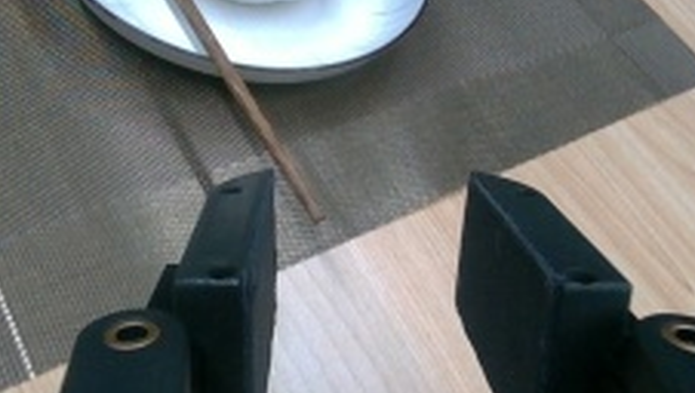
Input: How far away does the surface at 432,41 sit from the point where this was shot? In cm, please.
Output: 35 cm.
Input: how far away is the surface at 4,299 from the camera in this shot
In cm, please.
Output: 21 cm.
Input: Find which of the surface at 533,388 and the surface at 84,320 lies farther from the camera.
Output: The surface at 84,320.
Input: The surface at 115,385 and the surface at 26,388: how much farther off is the second one? In cm, please.
Output: 14 cm.
Input: I need to know if the surface at 50,259 is closer than 30 cm to the camera.
Output: Yes.
